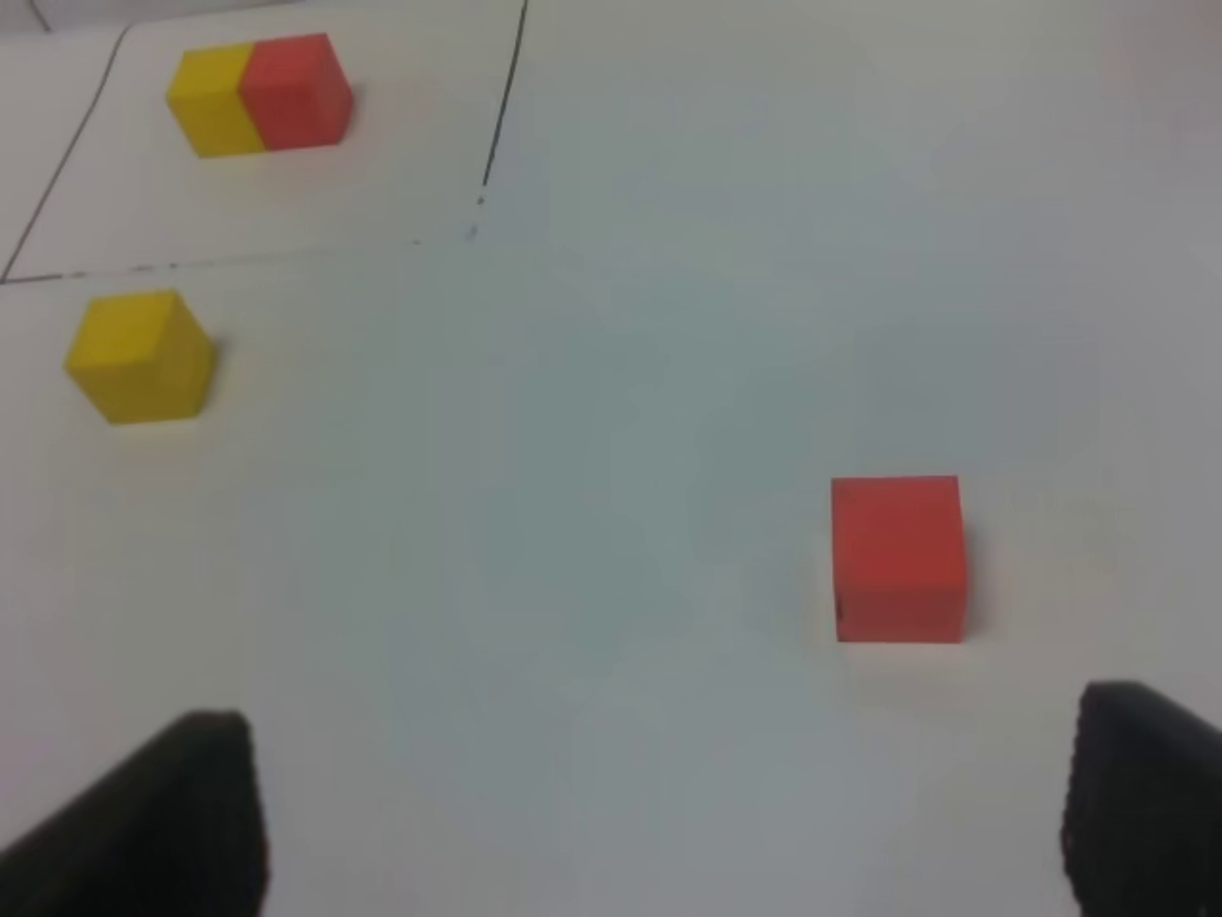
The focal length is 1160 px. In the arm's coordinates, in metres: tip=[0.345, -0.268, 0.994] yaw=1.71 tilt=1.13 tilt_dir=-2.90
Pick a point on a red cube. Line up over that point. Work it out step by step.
Red cube: pixel (900, 556)
Where the gripper would land: below the picture
Error right in the picture ≈ 0.055 m
Error up in the picture ≈ 0.153 m
Picture right, in the arm's axes = (cos(yaw), sin(yaw)) = (cos(1.71), sin(1.71)) = (-0.139, 0.990)
Picture up, in the arm's axes = (-sin(yaw), cos(yaw)) = (-0.990, -0.139)
Move = error right × picture right + error up × picture up = 0.055 × (-0.139, 0.990) + 0.153 × (-0.990, -0.139) = (-0.159, 0.033) m
New position = tip + move = (0.345, -0.268) + (-0.159, 0.033) = (0.186, -0.235) m
Length of the move = √((-0.159)² + 0.033²) = 0.162 m
Already lined up (within 0.02 m)? 0.162 ≥ 0.02, so no
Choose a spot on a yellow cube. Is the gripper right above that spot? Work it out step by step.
Yellow cube: pixel (140, 356)
Where the gripper would land: below the picture
Error right in the picture ≈ -0.217 m
Error up in the picture ≈ 0.282 m
Picture right, in the arm's axes = (cos(yaw), sin(yaw)) = (cos(1.71), sin(1.71)) = (-0.139, 0.990)
Picture up, in the arm's axes = (-sin(yaw), cos(yaw)) = (-0.990, -0.139)
Move = error right × picture right + error up × picture up = -0.217 × (-0.139, 0.990) + 0.282 × (-0.990, -0.139) = (-0.249, -0.254) m
New position = tip + move = (0.345, -0.268) + (-0.249, -0.254) = (0.096, -0.522) m
Length of the move = √((-0.249)² + (-0.254)²) = 0.356 m
Lined up (within 0.02 m)? 0.356 ≥ 0.02, so no
